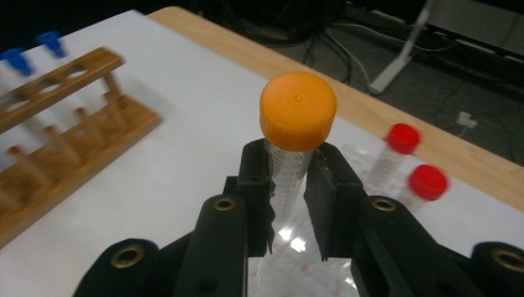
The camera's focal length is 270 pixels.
If the orange cap at 297,98 is dragged toward the red cap at 403,139, which side of the orange cap at 297,98 leads, left or right?
a. right b. left
Answer: a
If the wooden peg stand at 50,172 were shoved to the left across the picture, would it head toward the edge or the middle?
a. the edge b. the middle
Answer: a
Compared with the orange cap at 297,98, which side edge of the frame is the red cap at 403,139 closer to, right or left?
a. right b. left
Answer: a
Moving at the same steady speed straight from the camera, which could the gripper reach last, the red cap at 403,139 or the orange cap at 297,98?
a. the red cap b. the orange cap
Answer: a
